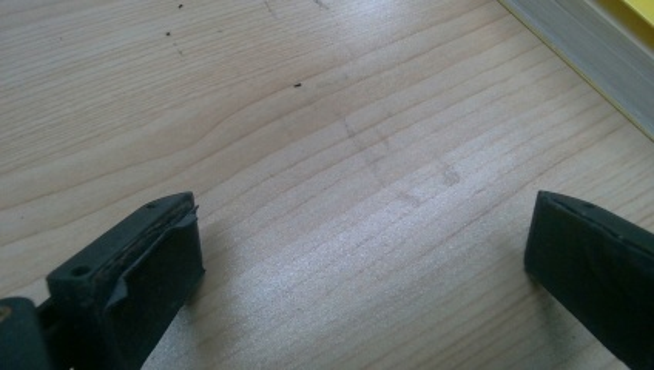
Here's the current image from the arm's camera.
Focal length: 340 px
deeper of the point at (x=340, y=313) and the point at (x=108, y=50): The point at (x=108, y=50).
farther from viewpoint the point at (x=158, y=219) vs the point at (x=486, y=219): The point at (x=486, y=219).
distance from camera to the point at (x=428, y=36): 14 cm.
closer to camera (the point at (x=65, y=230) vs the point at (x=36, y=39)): The point at (x=65, y=230).
